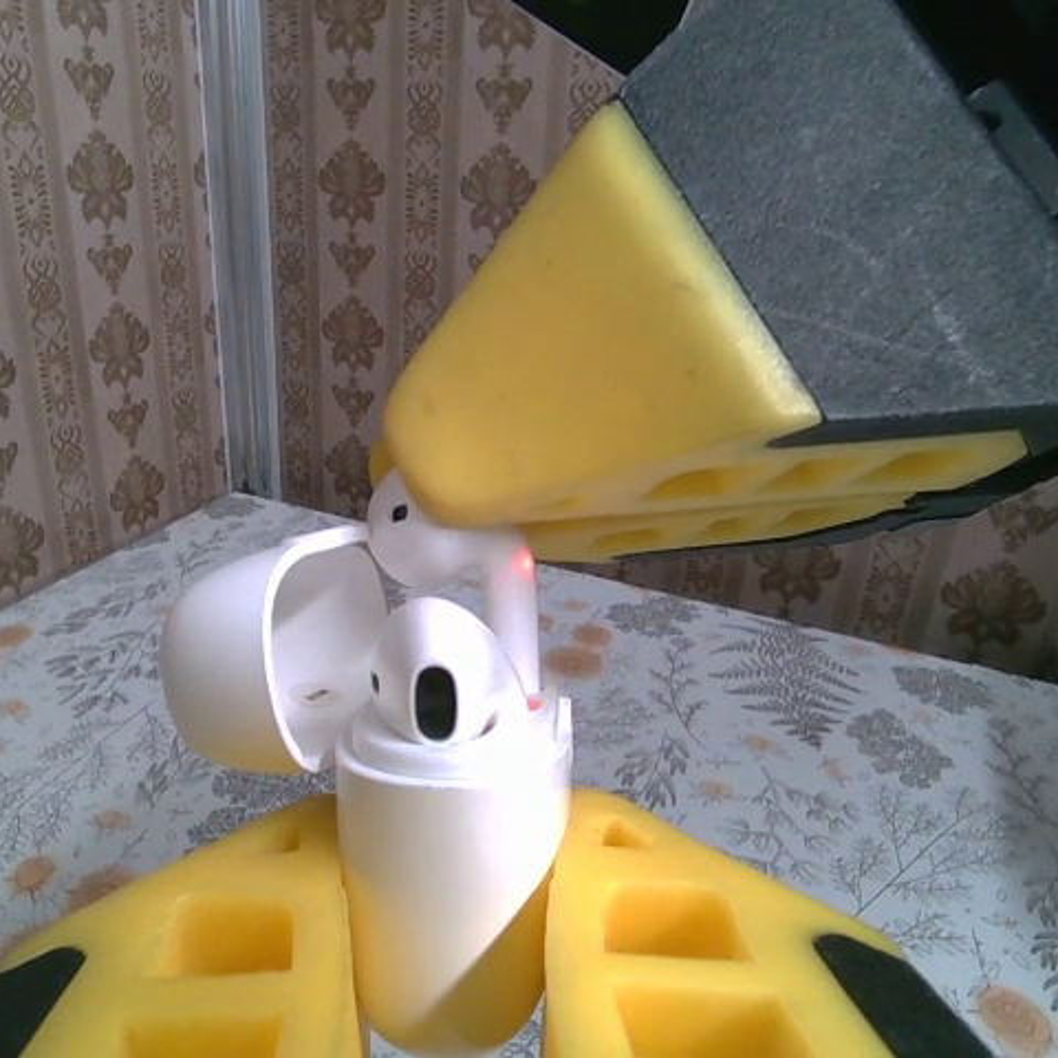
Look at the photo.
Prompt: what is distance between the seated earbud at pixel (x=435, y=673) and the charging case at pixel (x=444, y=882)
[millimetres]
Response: 17

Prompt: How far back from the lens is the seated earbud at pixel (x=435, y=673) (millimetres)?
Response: 71

